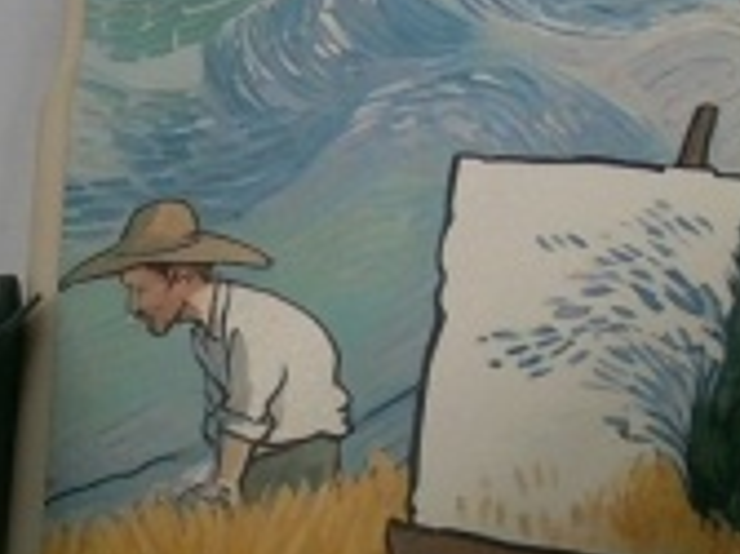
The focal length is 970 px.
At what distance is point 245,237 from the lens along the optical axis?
95mm

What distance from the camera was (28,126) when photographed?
11.1 centimetres

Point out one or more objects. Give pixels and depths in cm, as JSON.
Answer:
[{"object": "case", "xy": [423, 405], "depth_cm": 9.0}]

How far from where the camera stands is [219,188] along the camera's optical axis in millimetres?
97

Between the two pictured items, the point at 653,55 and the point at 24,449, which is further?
the point at 653,55

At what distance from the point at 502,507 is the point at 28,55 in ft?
0.248

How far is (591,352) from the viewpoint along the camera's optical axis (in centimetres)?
9.2

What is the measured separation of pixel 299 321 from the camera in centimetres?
9.2

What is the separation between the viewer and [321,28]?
0.102 metres

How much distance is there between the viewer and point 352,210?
0.096 meters

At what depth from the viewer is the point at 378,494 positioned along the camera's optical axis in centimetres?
8.7

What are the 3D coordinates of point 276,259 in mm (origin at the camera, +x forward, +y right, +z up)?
(94, -9, 2)

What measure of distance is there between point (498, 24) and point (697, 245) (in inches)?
1.23

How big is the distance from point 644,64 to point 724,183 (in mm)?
16

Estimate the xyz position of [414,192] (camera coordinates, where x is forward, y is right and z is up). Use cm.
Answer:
(9.6, 0.4, 0.8)
